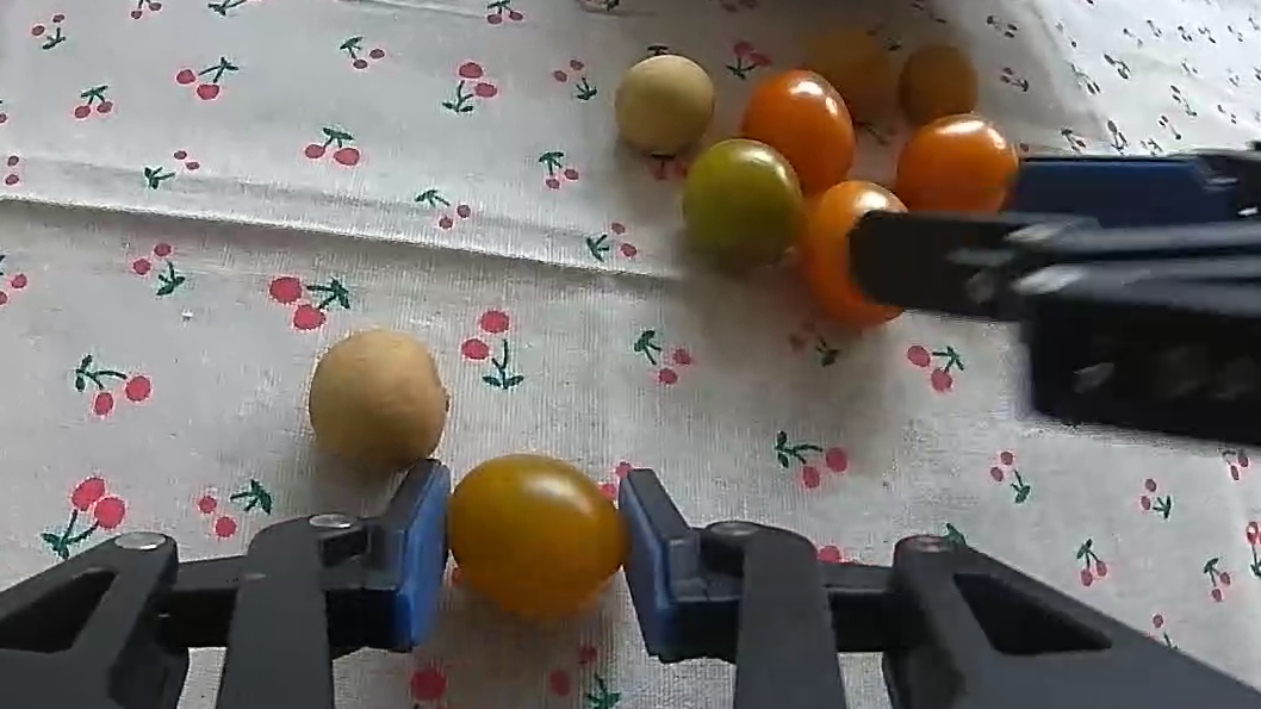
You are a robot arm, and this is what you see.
The horizontal direction the pale round fruit at x=377, y=399 must move in the image to reach the yellow-orange tomato at x=794, y=109 is right.
In this shot, the vertical image direction of the yellow-orange tomato at x=794, y=109 with respect to the pale round fruit at x=377, y=399 is up.
